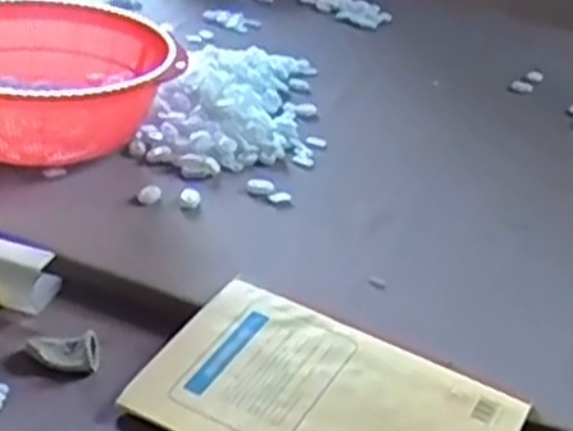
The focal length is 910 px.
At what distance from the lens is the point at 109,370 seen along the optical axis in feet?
1.88

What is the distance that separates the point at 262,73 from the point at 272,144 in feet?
0.57

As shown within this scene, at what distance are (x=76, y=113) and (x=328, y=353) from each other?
337mm

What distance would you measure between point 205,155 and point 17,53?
0.22 m

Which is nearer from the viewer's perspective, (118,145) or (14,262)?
(14,262)

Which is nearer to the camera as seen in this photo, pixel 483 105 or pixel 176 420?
pixel 176 420

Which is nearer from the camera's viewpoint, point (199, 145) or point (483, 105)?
point (199, 145)

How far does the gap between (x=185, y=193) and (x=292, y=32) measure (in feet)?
2.08

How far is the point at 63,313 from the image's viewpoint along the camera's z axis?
0.62 meters

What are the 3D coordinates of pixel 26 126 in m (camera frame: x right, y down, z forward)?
(-0.223, -0.077, 0.772)

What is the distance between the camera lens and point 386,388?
551 millimetres

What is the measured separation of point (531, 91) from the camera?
1.13m

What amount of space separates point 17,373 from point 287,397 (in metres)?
0.17

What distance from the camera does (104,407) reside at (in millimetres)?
540

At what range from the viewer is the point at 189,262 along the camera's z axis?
0.72 m

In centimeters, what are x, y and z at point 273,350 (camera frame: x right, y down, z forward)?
(-0.8, 8.5, 57.3)

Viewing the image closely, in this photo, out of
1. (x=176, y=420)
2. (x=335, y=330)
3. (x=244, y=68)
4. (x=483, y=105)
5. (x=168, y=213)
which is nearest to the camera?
(x=176, y=420)

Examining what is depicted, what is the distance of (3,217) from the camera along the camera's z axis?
28.48 inches

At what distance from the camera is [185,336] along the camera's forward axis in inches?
22.55

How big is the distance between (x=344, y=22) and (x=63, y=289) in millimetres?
801

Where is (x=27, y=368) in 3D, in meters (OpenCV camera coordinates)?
(-0.161, 0.095, 0.557)

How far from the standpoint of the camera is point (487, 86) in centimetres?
115.1

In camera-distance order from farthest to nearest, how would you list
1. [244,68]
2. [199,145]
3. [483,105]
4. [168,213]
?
1. [483,105]
2. [244,68]
3. [199,145]
4. [168,213]
